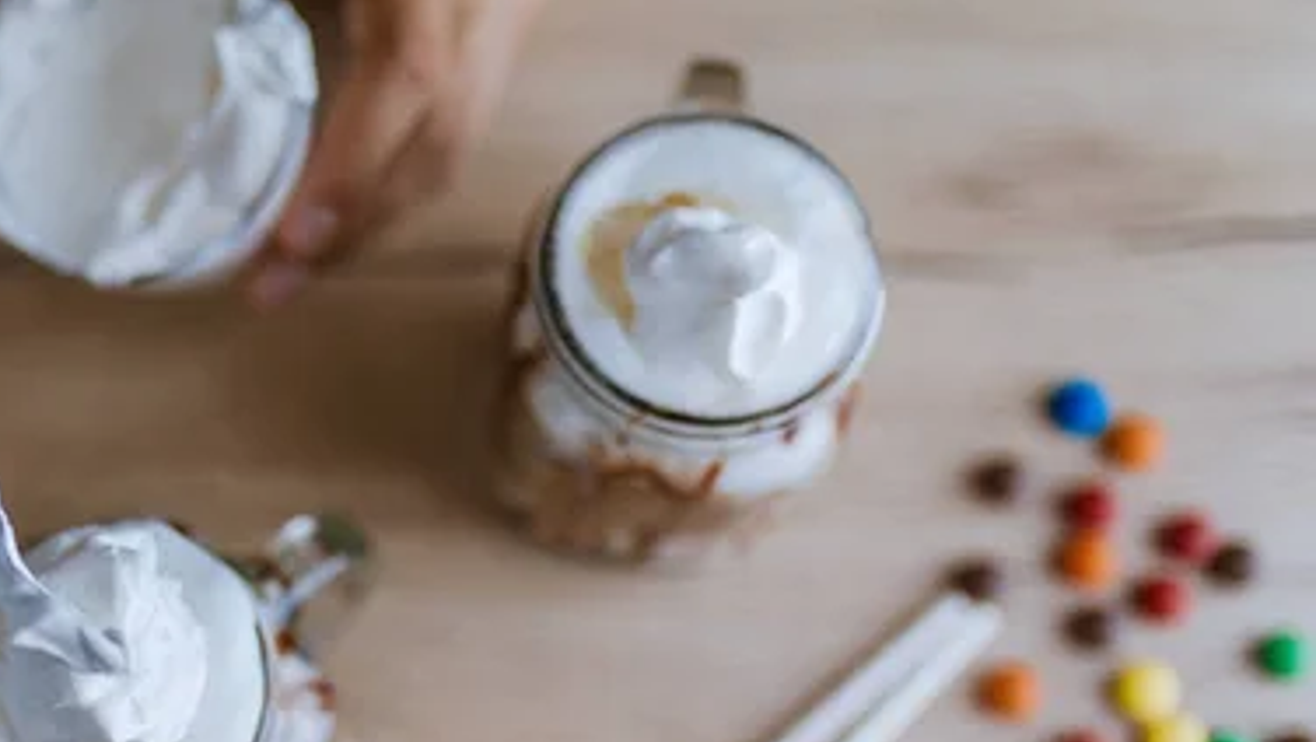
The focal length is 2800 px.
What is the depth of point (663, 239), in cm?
60.2
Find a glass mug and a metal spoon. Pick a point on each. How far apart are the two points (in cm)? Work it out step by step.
Glass mug: pixel (645, 442), depth ≈ 62.5 cm
Metal spoon: pixel (12, 561), depth ≈ 56.6 cm
Gap across the image ≈ 13.8 cm
Depth gap = 62.5 - 56.6 = 5.9 cm
Straight-line distance = √(gap across the image² + depth gap²) = √(13.8² + 5.9²) = 15.0 cm
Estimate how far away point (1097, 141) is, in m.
0.703
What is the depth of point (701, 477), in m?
0.635
